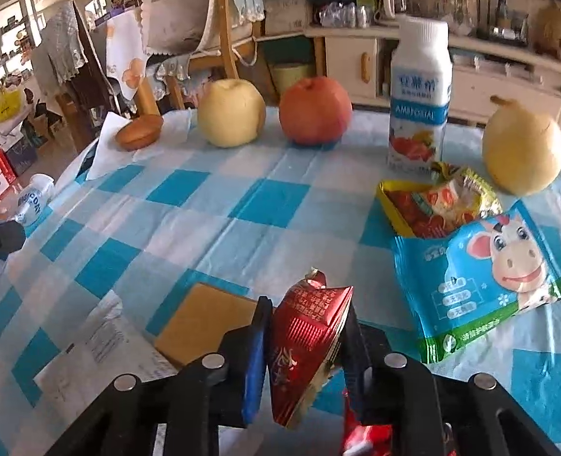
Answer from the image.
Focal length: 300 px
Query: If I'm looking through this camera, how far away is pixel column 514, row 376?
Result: about 4 in
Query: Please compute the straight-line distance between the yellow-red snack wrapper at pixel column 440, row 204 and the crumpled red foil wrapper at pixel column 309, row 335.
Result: about 5 in
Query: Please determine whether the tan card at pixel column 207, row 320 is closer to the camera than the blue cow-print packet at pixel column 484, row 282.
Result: no
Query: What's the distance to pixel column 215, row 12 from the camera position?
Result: about 41 in
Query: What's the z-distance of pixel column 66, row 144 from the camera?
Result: about 87 in
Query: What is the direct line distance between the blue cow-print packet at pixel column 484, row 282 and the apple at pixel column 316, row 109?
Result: about 8 in
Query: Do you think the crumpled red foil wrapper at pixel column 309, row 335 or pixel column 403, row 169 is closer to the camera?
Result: the crumpled red foil wrapper at pixel column 309, row 335
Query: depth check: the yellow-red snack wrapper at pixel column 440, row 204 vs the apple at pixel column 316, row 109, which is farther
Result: the apple
